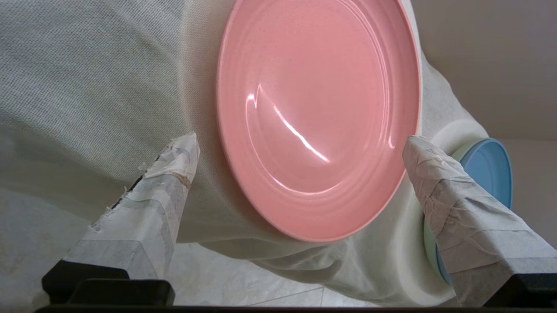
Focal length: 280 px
[INFO] point (222,292) range from camera: 0.751 metres.
[INFO] point (434,96) camera range: 0.317 metres.
[INFO] direct distance point (300,288)–point (106,48): 0.911 metres.
[INFO] far object point (106,89) vs point (300,288): Point (300,288).
[INFO] sensor-to-point (229,194) distance: 0.165 metres.
[INFO] point (141,154) depth value: 0.148 metres.
